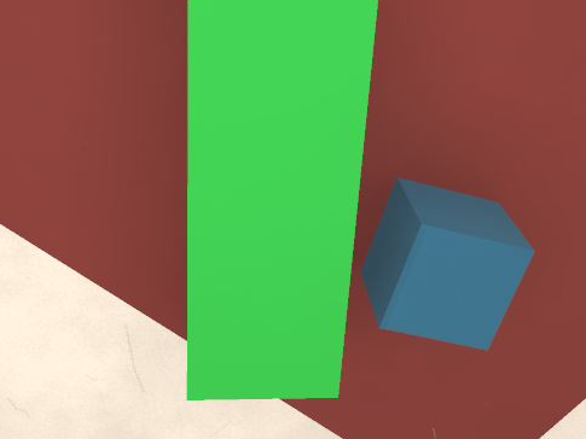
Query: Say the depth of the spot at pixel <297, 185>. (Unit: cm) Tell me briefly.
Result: The depth of the spot at pixel <297, 185> is 21.4 cm.
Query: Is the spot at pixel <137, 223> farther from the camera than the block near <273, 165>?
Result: yes
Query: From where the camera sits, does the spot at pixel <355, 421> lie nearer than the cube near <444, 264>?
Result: no
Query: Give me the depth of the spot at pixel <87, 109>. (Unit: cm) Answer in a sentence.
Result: From where the picture was taken, the spot at pixel <87, 109> is about 23.5 cm away.
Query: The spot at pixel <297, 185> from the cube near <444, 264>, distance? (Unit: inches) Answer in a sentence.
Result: Taking depth into account, the spot at pixel <297, 185> and the cube near <444, 264> are 1.9 in apart.
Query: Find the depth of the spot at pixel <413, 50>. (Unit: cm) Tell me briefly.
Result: The spot at pixel <413, 50> sits 23.6 cm from the camera.
